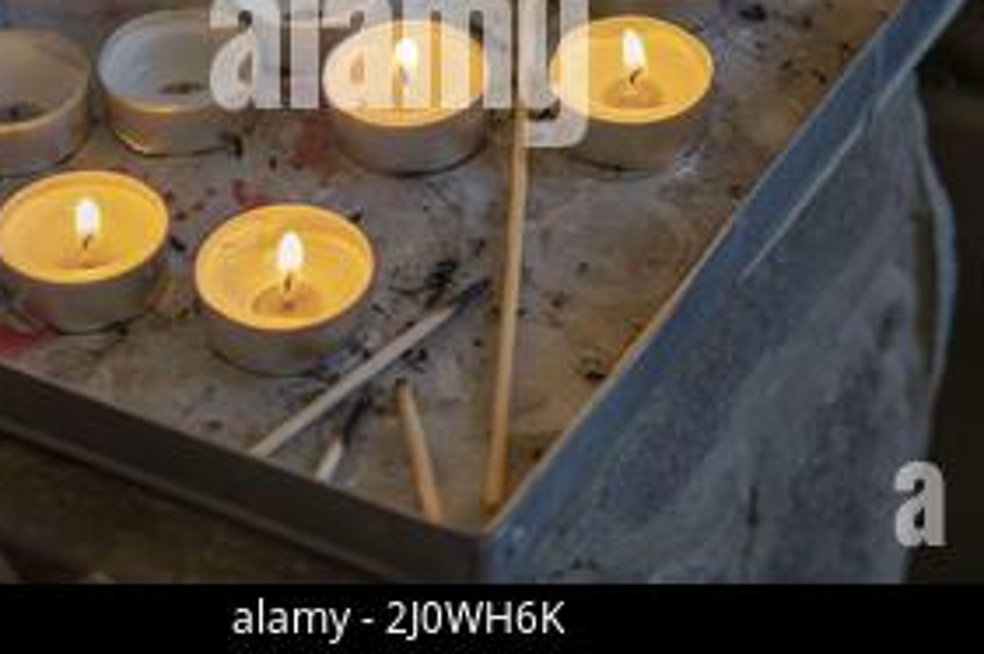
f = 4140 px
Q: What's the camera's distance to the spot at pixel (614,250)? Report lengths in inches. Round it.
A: 37 inches
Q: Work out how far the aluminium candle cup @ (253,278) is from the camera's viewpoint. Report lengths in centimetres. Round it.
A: 94 centimetres
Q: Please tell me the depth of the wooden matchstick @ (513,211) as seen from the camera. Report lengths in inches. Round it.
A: 37 inches
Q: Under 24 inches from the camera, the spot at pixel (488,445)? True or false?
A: False
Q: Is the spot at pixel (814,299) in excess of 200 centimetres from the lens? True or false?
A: False
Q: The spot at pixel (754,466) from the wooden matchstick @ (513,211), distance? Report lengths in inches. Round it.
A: 5 inches
